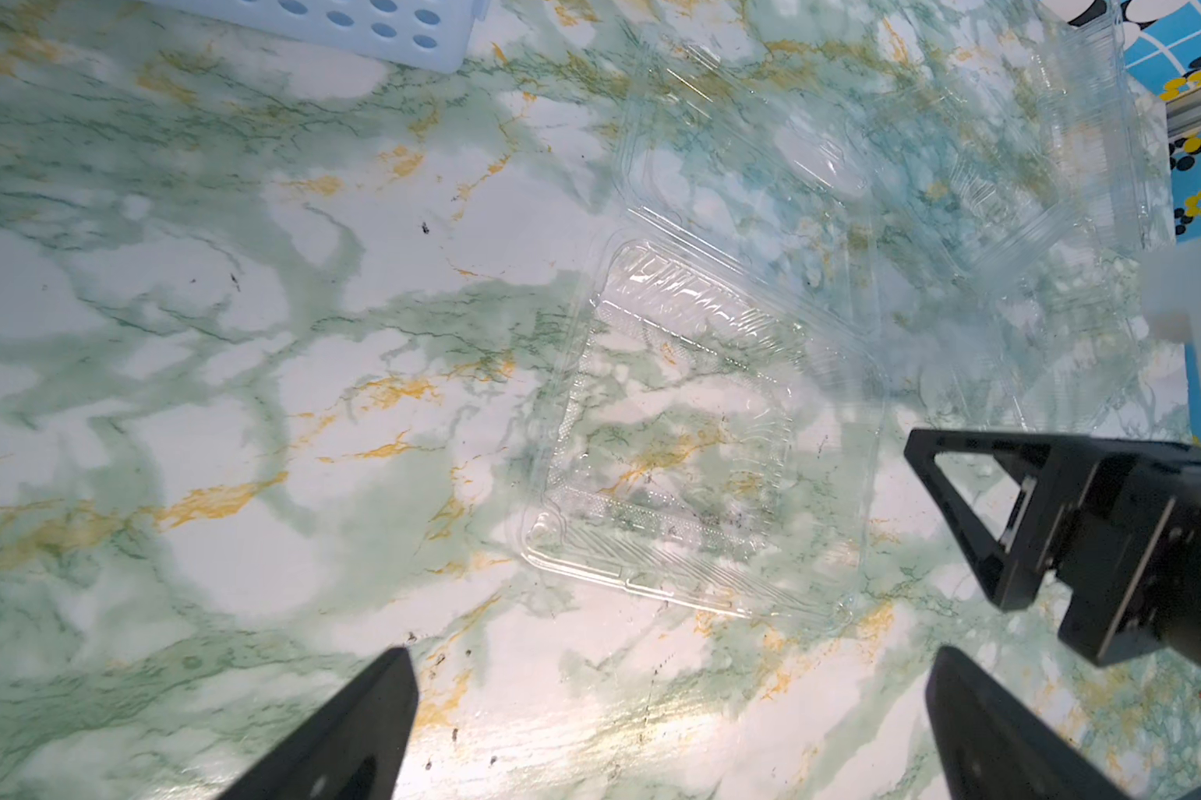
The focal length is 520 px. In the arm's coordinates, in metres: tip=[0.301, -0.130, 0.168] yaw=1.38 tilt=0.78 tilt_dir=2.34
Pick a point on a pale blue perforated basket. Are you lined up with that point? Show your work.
Pale blue perforated basket: at (390, 0)
Going straight down, the gripper lands at: (487, 551)
Offset right in the picture ≈ -0.052 m
Offset up in the picture ≈ 0.193 m
Picture right, in the arm's axes = (cos(yaw), sin(yaw)) = (cos(1.38), sin(1.38)) = (0.190, 0.982)
Picture up, in the arm's axes = (-sin(yaw), cos(yaw)) = (-0.982, 0.190)
Move = offset right × picture right + offset up × picture up = -0.052 × (0.190, 0.982) + 0.193 × (-0.982, 0.190) = (-0.199, -0.014) m
New position = tip + move = (0.301, -0.130) + (-0.199, -0.014) = (0.102, -0.144) m
Length of the move = √((-0.199)² + (-0.014)²) = 0.199 m
Lined up (within 0.02 m)? 0.199 ≥ 0.02, so no
